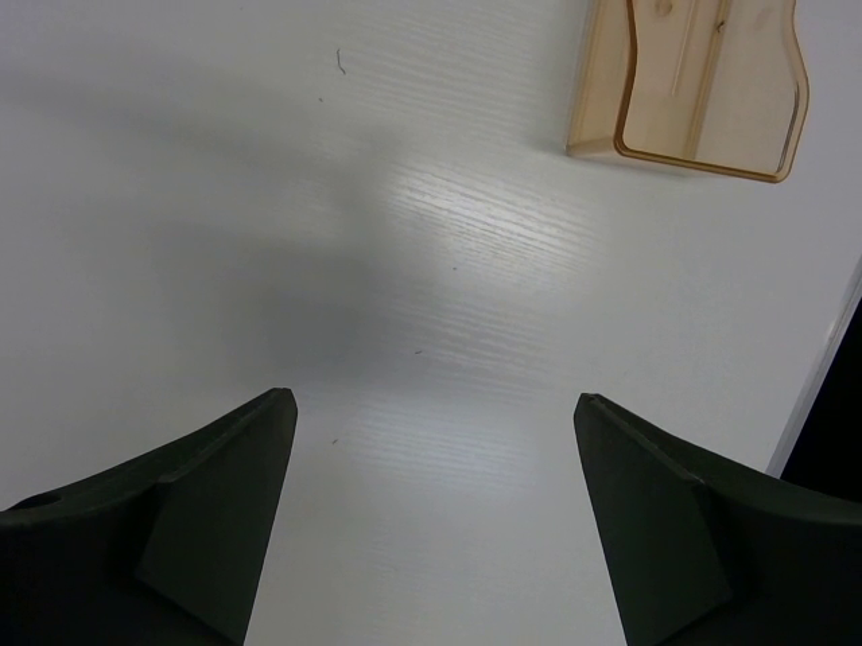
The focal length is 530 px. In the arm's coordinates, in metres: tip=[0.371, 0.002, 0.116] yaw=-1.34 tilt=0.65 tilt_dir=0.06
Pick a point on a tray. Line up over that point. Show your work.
Tray: at (695, 86)
Going straight down, the gripper lands at: (401, 317)
Gap right in the picture ≈ 0.151 m
Gap up in the picture ≈ 0.115 m
Picture right, in the arm's axes = (cos(yaw), sin(yaw)) = (cos(-1.34), sin(-1.34)) = (0.229, -0.973)
Picture up, in the arm's axes = (-sin(yaw), cos(yaw)) = (0.973, 0.229)
Move = gap right × picture right + gap up × picture up = 0.151 × (0.229, -0.973) + 0.115 × (0.973, 0.229) = (0.146, -0.121) m
Target = tip + move = (0.371, 0.002) + (0.146, -0.121) = (0.517, -0.119) m
Length of the move = √(0.146² + (-0.121)²) = 0.190 m
Lined up to begin with (within 0.02 m)? 0.190 ≥ 0.02, so no
